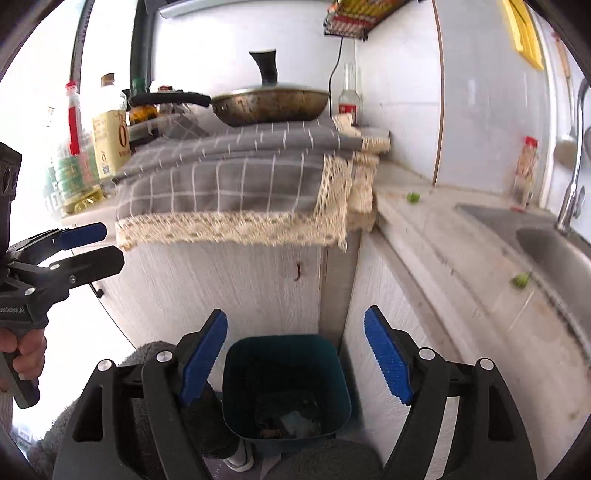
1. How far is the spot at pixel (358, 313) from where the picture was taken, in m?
0.362 meters
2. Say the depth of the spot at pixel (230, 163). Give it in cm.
24.2 centimeters
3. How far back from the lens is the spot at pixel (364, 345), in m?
0.324 meters
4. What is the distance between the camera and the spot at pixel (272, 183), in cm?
24.6 centimeters
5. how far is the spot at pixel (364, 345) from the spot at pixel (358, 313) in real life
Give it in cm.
5.8 centimeters
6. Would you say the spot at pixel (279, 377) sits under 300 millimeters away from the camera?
nope
